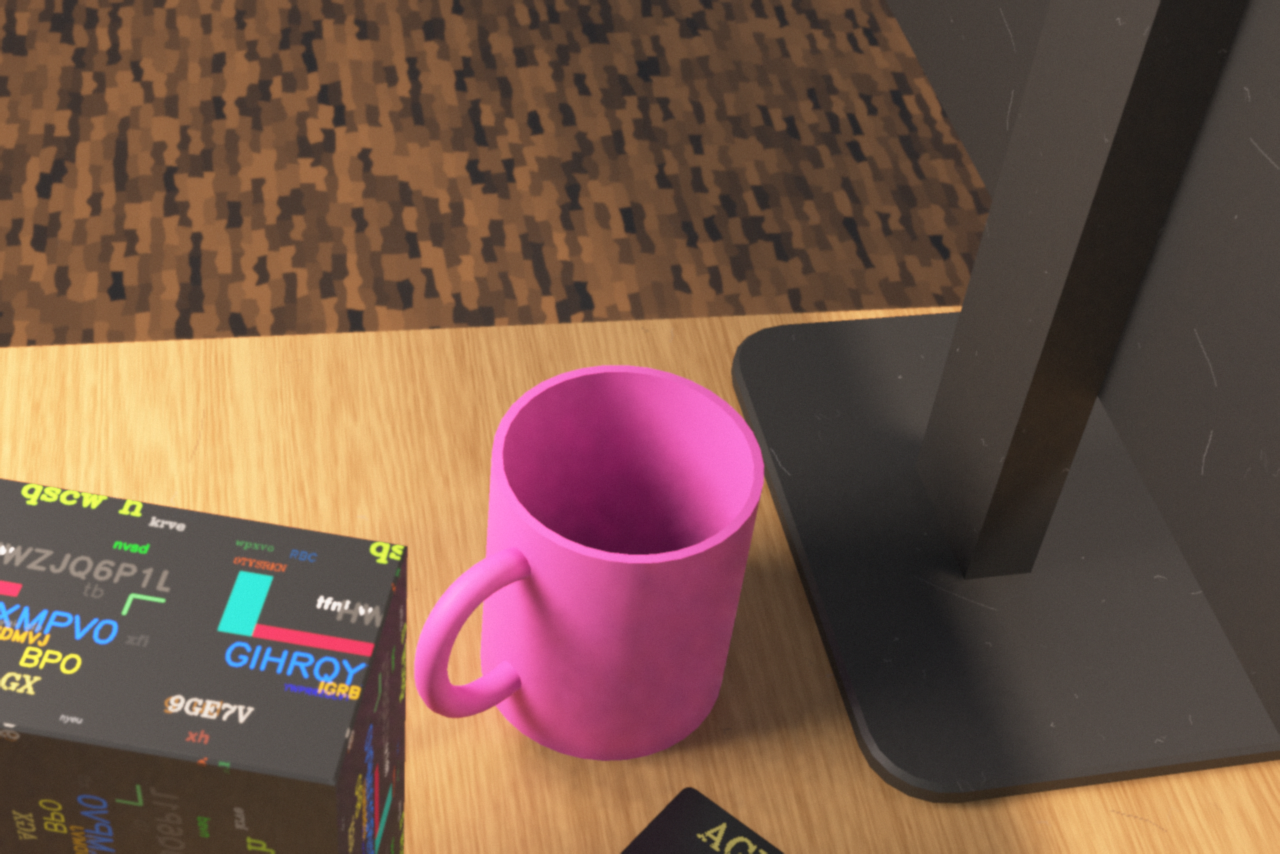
the point at (x=843, y=304) range from camera - 214.9 cm
straight-line distance the mug at (x=594, y=613) to the point at (x=843, y=304) - 163.4 cm
spatial distance the point at (x=659, y=582) to the point at (x=683, y=239) - 168.9 cm
distance the point at (x=259, y=404) to the point at (x=624, y=740) - 20.1 cm
farther from camera (the mug at (x=594, y=613) vs the point at (x=683, y=239)) - The point at (x=683, y=239)
shallower of the point at (x=1130, y=817) and the point at (x=259, y=404) - The point at (x=1130, y=817)
spatial distance the point at (x=952, y=414) to the point at (x=1130, y=817) - 14.7 cm
